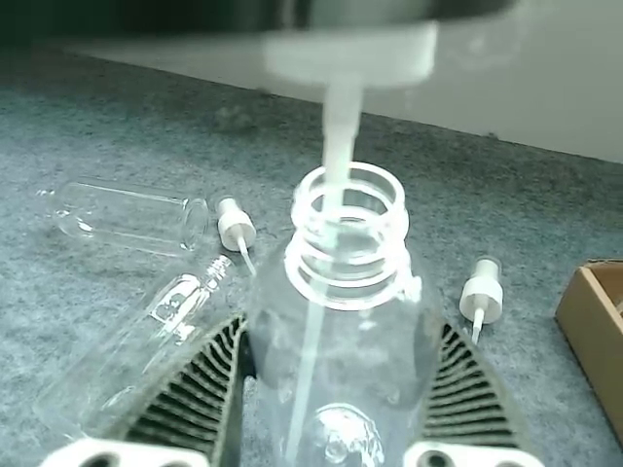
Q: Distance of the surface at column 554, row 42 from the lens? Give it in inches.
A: About 14.4 inches
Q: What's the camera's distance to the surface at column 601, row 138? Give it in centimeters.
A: About 39.8 centimeters
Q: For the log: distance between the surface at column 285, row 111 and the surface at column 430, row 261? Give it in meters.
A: About 0.247 meters
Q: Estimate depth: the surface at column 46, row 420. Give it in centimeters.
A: About 20.4 centimeters
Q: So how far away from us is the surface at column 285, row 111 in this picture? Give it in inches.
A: About 18.1 inches
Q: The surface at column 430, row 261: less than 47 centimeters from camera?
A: Yep
